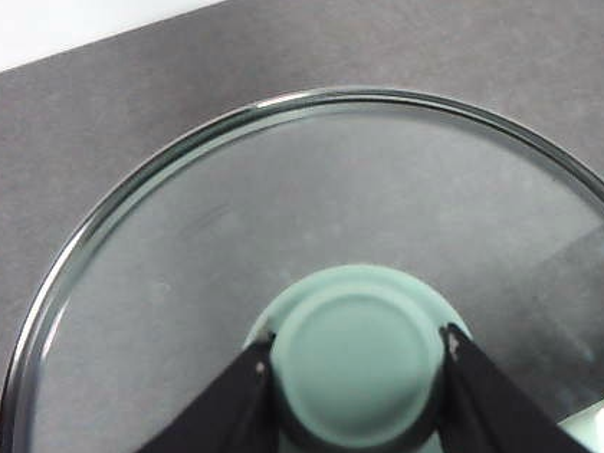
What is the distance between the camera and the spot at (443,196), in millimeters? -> The camera is separated from the spot at (443,196) by 404 millimeters.
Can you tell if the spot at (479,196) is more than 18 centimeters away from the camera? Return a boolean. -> true
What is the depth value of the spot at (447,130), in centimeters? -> Seen from the camera, the spot at (447,130) lies at a depth of 17.5 centimeters.
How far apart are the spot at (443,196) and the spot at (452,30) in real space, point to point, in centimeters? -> In the real scene, the spot at (443,196) and the spot at (452,30) are separated by 16.1 centimeters, point to point.
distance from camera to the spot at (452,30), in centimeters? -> The spot at (452,30) has a depth from the camera of 49.1 centimeters.
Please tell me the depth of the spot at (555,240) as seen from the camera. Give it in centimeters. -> The spot at (555,240) lies at roughly 40.9 centimeters from the camera.
